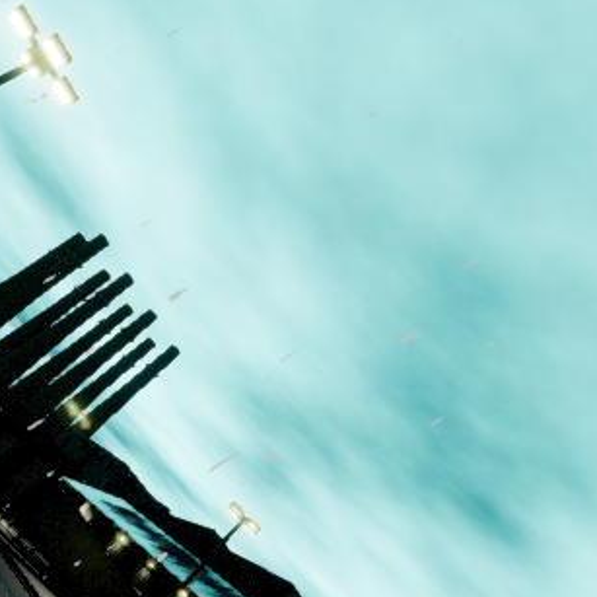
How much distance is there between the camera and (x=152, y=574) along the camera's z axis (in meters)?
46.6

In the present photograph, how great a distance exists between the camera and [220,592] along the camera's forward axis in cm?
3926

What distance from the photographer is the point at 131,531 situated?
143ft

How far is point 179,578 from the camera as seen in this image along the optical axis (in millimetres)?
37327

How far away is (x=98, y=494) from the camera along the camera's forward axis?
51701 mm

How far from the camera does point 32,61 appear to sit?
15.9m

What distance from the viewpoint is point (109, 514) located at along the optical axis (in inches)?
1811

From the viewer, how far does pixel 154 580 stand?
46.0m

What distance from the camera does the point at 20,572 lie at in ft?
102
